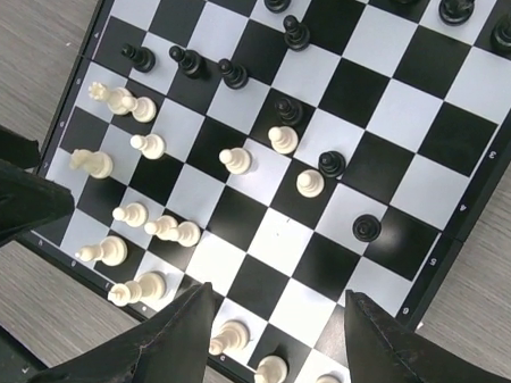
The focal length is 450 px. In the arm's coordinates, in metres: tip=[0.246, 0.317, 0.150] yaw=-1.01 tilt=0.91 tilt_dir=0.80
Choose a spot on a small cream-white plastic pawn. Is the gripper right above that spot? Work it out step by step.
Small cream-white plastic pawn: at (271, 372)
Where the gripper would land: (336, 278)
Offset right in the picture: about -0.034 m
Offset up in the picture: about -0.053 m
Picture right, in the arm's axes = (cos(yaw), sin(yaw)) = (cos(-1.01), sin(-1.01)) = (0.532, -0.847)
Picture up, in the arm's axes = (-sin(yaw), cos(yaw)) = (0.847, 0.532)
Move = offset right * picture right + offset up * picture up = -0.034 * (0.532, -0.847) + (-0.053) * (0.847, 0.532) = (-0.063, 0.001) m
Target = tip + move = (0.246, 0.317) + (-0.063, 0.001) = (0.183, 0.318) m
Distance to move = sqrt((-0.063)^2 + 0.001^2) = 0.063 m
Lined up (within 0.02 m)? 0.063 >= 0.02, so no
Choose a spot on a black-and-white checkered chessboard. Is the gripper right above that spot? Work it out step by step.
Black-and-white checkered chessboard: at (427, 114)
Where the gripper would land: (336, 278)
Offset right in the picture: about 0.050 m
Offset up in the picture: about 0.091 m
Picture right, in the arm's axes = (cos(yaw), sin(yaw)) = (cos(-1.01), sin(-1.01)) = (0.532, -0.847)
Picture up, in the arm's axes = (-sin(yaw), cos(yaw)) = (0.847, 0.532)
Move = offset right * picture right + offset up * picture up = 0.050 * (0.532, -0.847) + 0.091 * (0.847, 0.532) = (0.104, 0.006) m
Target = tip + move = (0.246, 0.317) + (0.104, 0.006) = (0.350, 0.323) m
Distance to move = sqrt(0.104^2 + 0.006^2) = 0.104 m
Lined up (within 0.02 m)? 0.104 >= 0.02, so no
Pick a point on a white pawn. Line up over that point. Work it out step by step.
White pawn: at (152, 146)
Where the gripper would land: (336, 278)
Offset right in the picture: about -0.113 m
Offset up in the picture: about 0.080 m
Picture right, in the arm's axes = (cos(yaw), sin(yaw)) = (cos(-1.01), sin(-1.01)) = (0.532, -0.847)
Picture up, in the arm's axes = (-sin(yaw), cos(yaw)) = (0.847, 0.532)
Move = offset right * picture right + offset up * picture up = -0.113 * (0.532, -0.847) + 0.080 * (0.847, 0.532) = (0.008, 0.138) m
Target = tip + move = (0.246, 0.317) + (0.008, 0.138) = (0.254, 0.455) m
Distance to move = sqrt(0.008^2 + 0.138^2) = 0.138 m
Already lined up (within 0.02 m)? 0.138 >= 0.02, so no
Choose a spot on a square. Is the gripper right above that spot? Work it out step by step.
Square: at (354, 91)
Where the gripper would land: (336, 278)
Offset right in the picture: about 0.011 m
Offset up in the picture: about 0.106 m
Picture right, in the arm's axes = (cos(yaw), sin(yaw)) = (cos(-1.01), sin(-1.01)) = (0.532, -0.847)
Picture up, in the arm's axes = (-sin(yaw), cos(yaw)) = (0.847, 0.532)
Move = offset right * picture right + offset up * picture up = 0.011 * (0.532, -0.847) + 0.106 * (0.847, 0.532) = (0.096, 0.047) m
Target = tip + move = (0.246, 0.317) + (0.096, 0.047) = (0.342, 0.364) m
Distance to move = sqrt(0.096^2 + 0.047^2) = 0.107 m
Lined up (within 0.02 m)? 0.107 >= 0.02, so no
